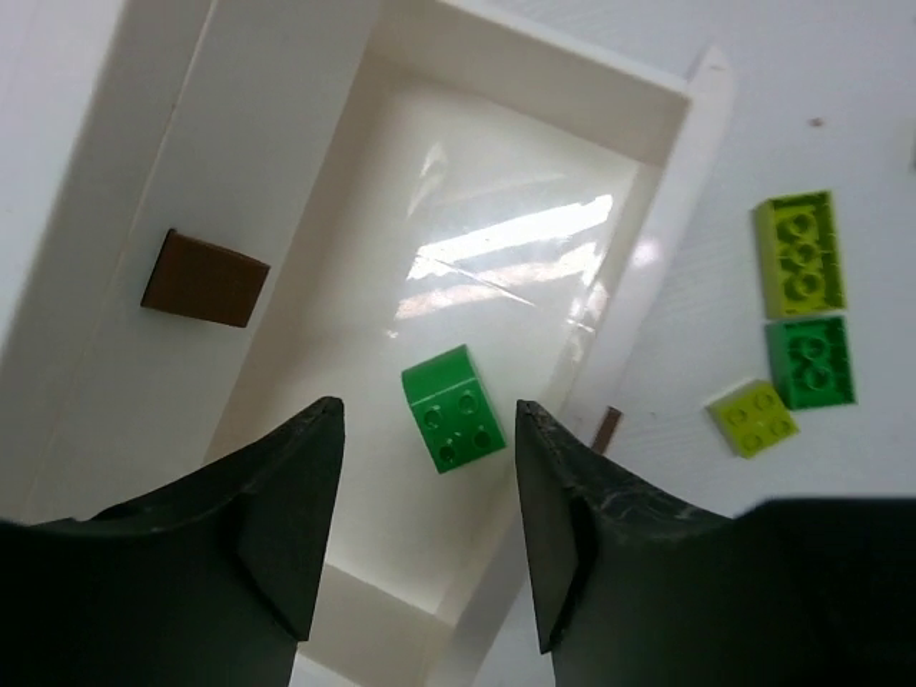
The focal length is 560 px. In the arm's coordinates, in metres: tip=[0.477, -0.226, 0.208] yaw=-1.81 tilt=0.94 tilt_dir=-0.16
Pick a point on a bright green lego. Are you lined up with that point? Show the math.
Bright green lego: pixel (450, 404)
Where the gripper would land if it went straight down: (460, 399)
Offset right in the image ≈ -0.005 m
Offset up in the image ≈ -0.002 m
Image right, in the arm's axes = (cos(yaw), sin(yaw)) = (cos(-1.81), sin(-1.81)) = (-0.237, -0.972)
Image up, in the arm's axes = (-sin(yaw), cos(yaw)) = (0.972, -0.237)
Move = offset right * image right + offset up * image up = -0.005 * (-0.237, -0.972) + (-0.002) * (0.972, -0.237) = (-0.001, 0.005) m
Target = tip + move = (0.477, -0.226) + (-0.001, 0.005) = (0.476, -0.221) m
Length of the move = sqrt((-0.001)^2 + 0.005^2) = 0.005 m
Lined up (within 0.02 m)? 0.005 < 0.02, so yes
